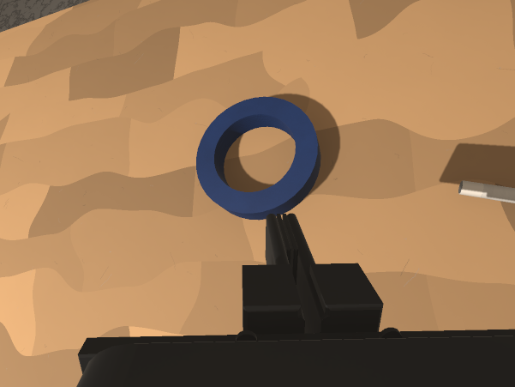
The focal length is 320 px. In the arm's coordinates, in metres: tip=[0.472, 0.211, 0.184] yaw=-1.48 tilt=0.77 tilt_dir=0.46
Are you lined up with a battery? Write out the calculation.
Battery: pixel (487, 191)
Where the gripper would land if lowered straight down: (316, 266)
Offset right in the picture ≈ 0.124 m
Offset up in the picture ≈ 0.044 m
Picture right, in the arm's axes = (cos(yaw), sin(yaw)) = (cos(-1.48), sin(-1.48)) = (0.091, -0.996)
Picture up, in the arm's axes = (-sin(yaw), cos(yaw)) = (0.996, 0.091)
Move = offset right * picture right + offset up * picture up = 0.124 * (0.091, -0.996) + 0.044 * (0.996, 0.091) = (0.055, -0.120) m
New position = tip + move = (0.472, 0.211) + (0.055, -0.120) = (0.527, 0.091) m
Distance to move = sqrt(0.055^2 + (-0.120)^2) = 0.132 m
Lined up (within 0.02 m)? 0.132 >= 0.02, so no
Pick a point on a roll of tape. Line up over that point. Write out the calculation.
Roll of tape: pixel (240, 125)
Where the gripper would land if lowered straight down: (316, 266)
Offset right in the picture ≈ -0.058 m
Offset up in the picture ≈ 0.135 m
Picture right, in the arm's axes = (cos(yaw), sin(yaw)) = (cos(-1.48), sin(-1.48)) = (0.091, -0.996)
Picture up, in the arm's axes = (-sin(yaw), cos(yaw)) = (0.996, 0.091)
Move = offset right * picture right + offset up * picture up = -0.058 * (0.091, -0.996) + 0.135 * (0.996, 0.091) = (0.129, 0.070) m
New position = tip + move = (0.472, 0.211) + (0.129, 0.070) = (0.601, 0.281) m
Distance to move = sqrt(0.129^2 + 0.070^2) = 0.147 m
Already lined up (within 0.02 m)? 0.147 >= 0.02, so no
